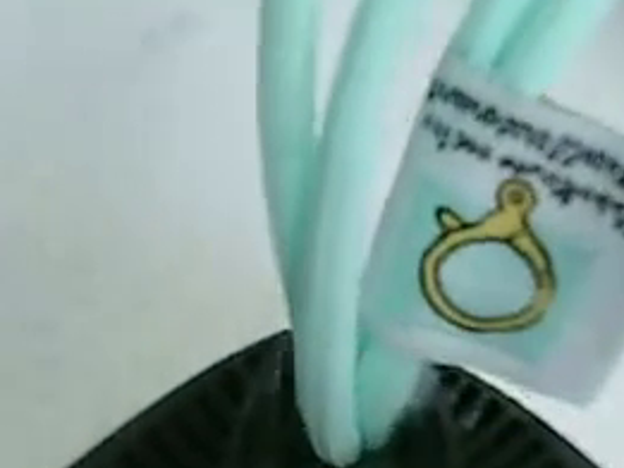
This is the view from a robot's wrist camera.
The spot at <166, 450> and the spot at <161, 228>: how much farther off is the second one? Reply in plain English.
The extra depth of the spot at <161, 228> over the spot at <166, 450> is 299 mm.
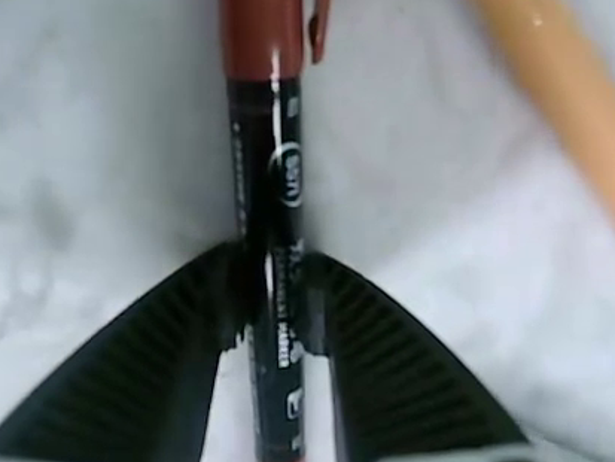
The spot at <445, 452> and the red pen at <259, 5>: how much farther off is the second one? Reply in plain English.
The extra depth of the red pen at <259, 5> over the spot at <445, 452> is 22 mm.
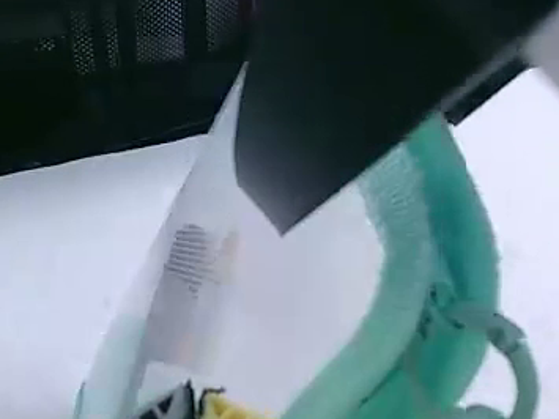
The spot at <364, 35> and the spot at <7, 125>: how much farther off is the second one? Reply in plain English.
The extra depth of the spot at <7, 125> over the spot at <364, 35> is 542 mm.
